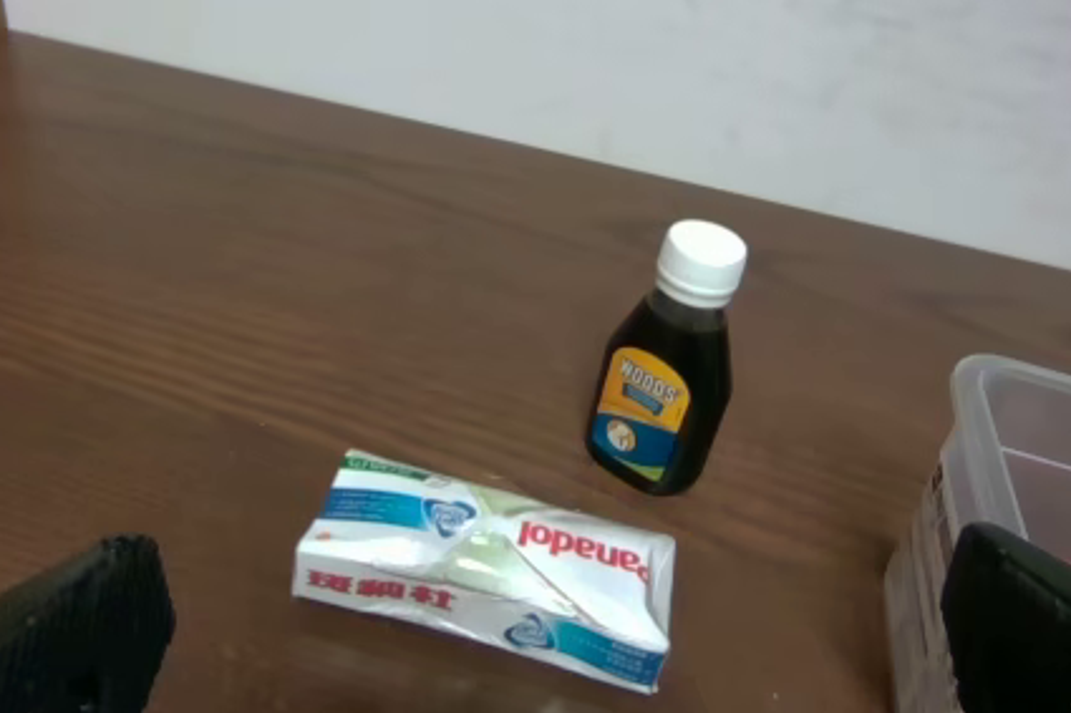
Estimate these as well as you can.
- One person says the white Panadol packet at (480, 568) is left of the small dark bottle at (671, 371) in the camera view; another says right. Which word did the correct person use: right or left?
- Left
- If you extend the line from the white Panadol packet at (480, 568) through the small dark bottle at (671, 371) beyond the small dark bottle at (671, 371), does it keep heading right or left horizontally?
- Right
